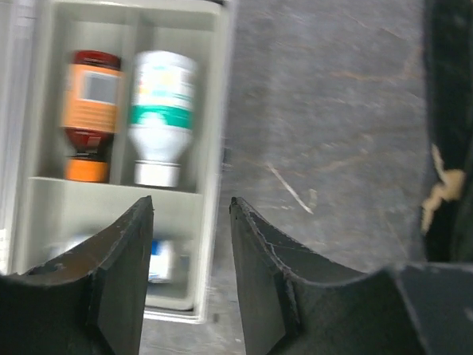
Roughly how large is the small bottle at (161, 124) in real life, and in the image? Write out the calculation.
True span: about 10.1 cm
Edges: (157, 186), (166, 51)
Span in pixels = sqrt((166 - 157)^2 + (186 - 51)^2) = 135 px
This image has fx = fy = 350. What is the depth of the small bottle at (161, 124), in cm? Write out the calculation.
Depth = focal length * true span / span in pixels = 350 * 10.1 / 135 = 26.2 cm
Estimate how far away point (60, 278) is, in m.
0.06
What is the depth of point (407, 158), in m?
0.36
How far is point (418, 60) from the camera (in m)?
0.36
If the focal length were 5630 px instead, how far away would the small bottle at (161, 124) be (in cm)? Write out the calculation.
Depth = focal length * true span / span in pixels = 5630 * 10.1 / 135 = 421.2 cm
